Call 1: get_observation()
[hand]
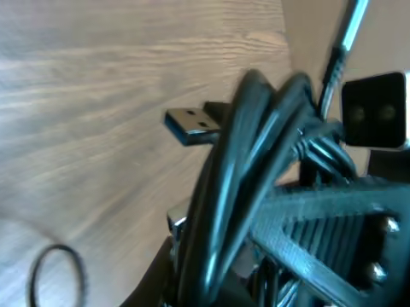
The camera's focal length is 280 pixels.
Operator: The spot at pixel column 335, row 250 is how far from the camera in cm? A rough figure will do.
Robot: 11 centimeters, roughly.
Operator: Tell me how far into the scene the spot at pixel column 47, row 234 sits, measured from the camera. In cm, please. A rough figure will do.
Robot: Estimated at 25 centimeters.
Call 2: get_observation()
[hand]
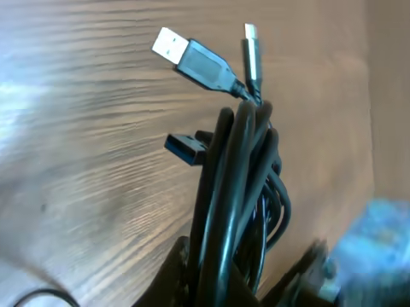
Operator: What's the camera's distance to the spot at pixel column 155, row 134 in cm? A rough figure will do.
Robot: It's about 30 centimeters away.
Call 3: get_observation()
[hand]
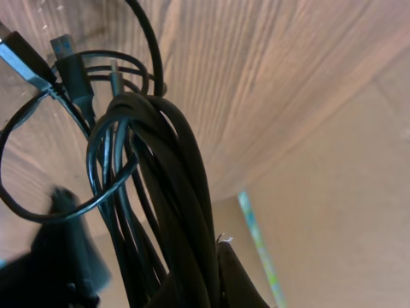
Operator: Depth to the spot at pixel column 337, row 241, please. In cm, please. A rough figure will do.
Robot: Depth: 66 centimeters.
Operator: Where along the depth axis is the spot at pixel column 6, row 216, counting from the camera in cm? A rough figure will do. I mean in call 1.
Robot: Looks like 23 centimeters.
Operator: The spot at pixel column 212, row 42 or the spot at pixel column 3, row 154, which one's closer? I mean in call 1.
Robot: Looks like the spot at pixel column 3, row 154.
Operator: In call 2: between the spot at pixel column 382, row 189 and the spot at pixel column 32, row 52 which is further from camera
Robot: The more distant is the spot at pixel column 382, row 189.
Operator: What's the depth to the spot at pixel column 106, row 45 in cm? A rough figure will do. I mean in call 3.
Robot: Looks like 23 centimeters.
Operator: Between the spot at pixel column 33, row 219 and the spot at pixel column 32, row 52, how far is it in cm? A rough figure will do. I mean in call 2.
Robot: It comes to 13 centimeters.
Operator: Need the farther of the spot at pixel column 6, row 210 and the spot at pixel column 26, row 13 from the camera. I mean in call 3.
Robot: The spot at pixel column 6, row 210, it's more distant.
